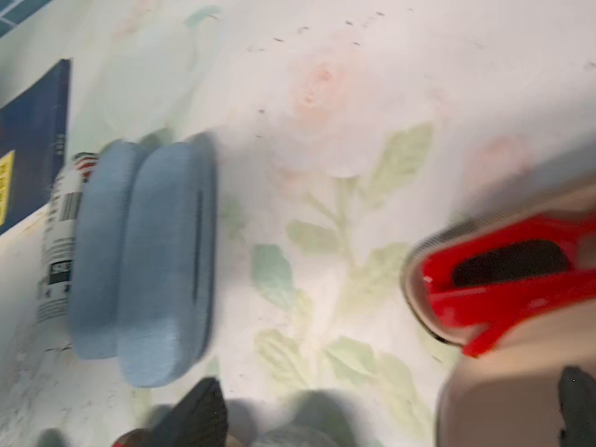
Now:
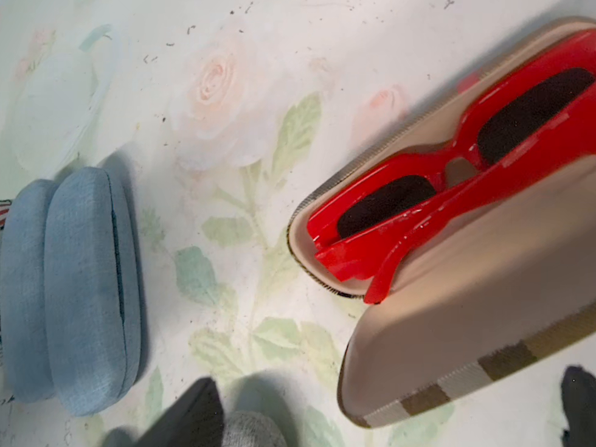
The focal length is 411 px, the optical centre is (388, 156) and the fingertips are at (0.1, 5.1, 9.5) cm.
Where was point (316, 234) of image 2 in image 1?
[430, 275]
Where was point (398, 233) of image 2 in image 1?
[522, 296]
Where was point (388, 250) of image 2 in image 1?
[506, 310]
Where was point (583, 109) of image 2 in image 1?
out of view
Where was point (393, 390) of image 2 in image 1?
out of view
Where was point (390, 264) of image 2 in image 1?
[503, 324]
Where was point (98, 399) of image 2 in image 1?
[161, 375]
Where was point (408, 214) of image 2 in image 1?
[538, 281]
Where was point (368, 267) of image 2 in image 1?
[477, 321]
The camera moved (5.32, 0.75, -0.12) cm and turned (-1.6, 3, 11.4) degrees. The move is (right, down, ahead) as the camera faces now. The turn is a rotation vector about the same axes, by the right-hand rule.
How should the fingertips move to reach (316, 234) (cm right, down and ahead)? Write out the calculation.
In image 1: (430, 275)
Lens distortion: small
Without the rotation = (430, 275) rotated by (1.6, -3, -11.4) degrees = (430, 254)
Parallax in x = 430 - 316 = 114 px
Pixels from centre = 430 - 388 = 42 px
Depth = (focal length × move right - pixels from centre × move ahead) / parallax = (411 × 5.32 - 42 × (-0.12)) / 114 = (2186.52 - (-5.04)) / 114 = 2191.56 / 114 = 19.2 cm
Right of the camera ≈ -3.4 cm
Down from the camera ≈ 3.4 cm
Offset = (right, down, depth) - fingertips = (-3.4, 3.4, 19.2) - (0.1, 5.1, 9.5) = (-3.5, -1.7, 9.7) cm
Between the fingers? no
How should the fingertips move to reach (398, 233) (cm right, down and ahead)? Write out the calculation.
In image 1: (522, 296)
Lens distortion: small
Without the rotation = (522, 296) rotated by (1.6, -3, -11.4) degrees = (521, 255)
Parallax in x = 521 - 398 = 123 px
Pixels from centre = 521 - 388 = 133 px
Depth = (focal length × move right - pixels from centre × move ahead) / parallax = (411 × 5.32 - 133 × (-0.12)) / 123 = (2186.52 - (-15.96)) / 123 = 2202.48 / 123 = 17.9 cm
Right of the camera ≈ 0.4 cm
Down from the camera ≈ 3.1 cm
Offset = (right, down, depth) - fingertips = (0.4, 3.1, 17.9) - (0.1, 5.1, 9.5) = (0.3, -2.0, 8.4) cm
Between the fingers? no
